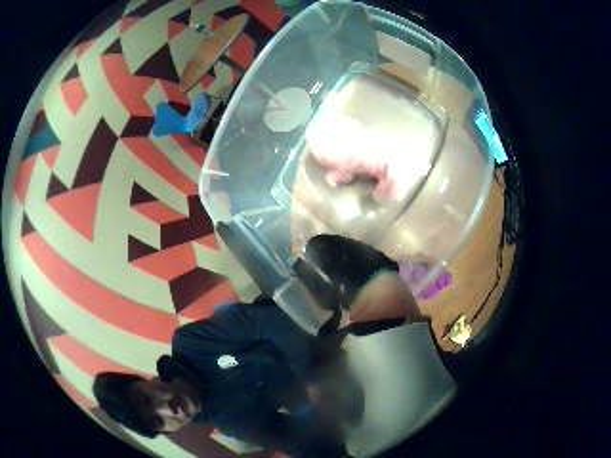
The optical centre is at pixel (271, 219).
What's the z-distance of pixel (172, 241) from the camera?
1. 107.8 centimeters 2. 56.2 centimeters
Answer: 1.
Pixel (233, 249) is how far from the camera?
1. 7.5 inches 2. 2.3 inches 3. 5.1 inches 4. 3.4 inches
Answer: 1.
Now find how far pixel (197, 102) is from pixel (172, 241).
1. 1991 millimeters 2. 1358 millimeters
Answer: 2.
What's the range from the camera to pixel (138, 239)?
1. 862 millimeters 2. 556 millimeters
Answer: 1.
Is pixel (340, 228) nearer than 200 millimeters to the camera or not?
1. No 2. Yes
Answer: 1.
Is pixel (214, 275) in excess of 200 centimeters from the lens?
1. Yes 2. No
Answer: 2.
